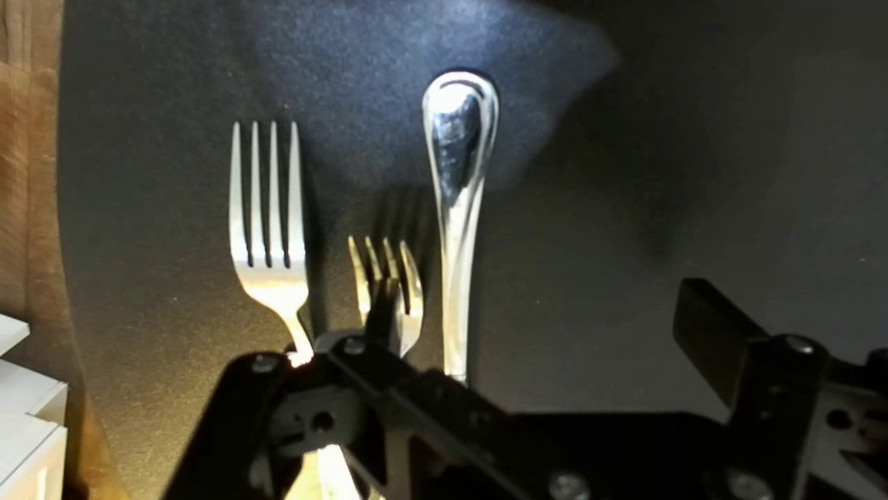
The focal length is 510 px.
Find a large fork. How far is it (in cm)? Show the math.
Pixel: (269, 268)
Opposite edges: (230, 246), (303, 241)
Span in pixels = √((303 − 230)² + (246 − 241)²) = 73 px
Actual span ≈ 2.5 cm
Distance from the camera = focal length × actual span / span in pixels = 510 × 2.5 / 73 = 17.5 cm
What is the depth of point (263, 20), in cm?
15.1
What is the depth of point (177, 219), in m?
0.187
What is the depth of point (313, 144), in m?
0.168
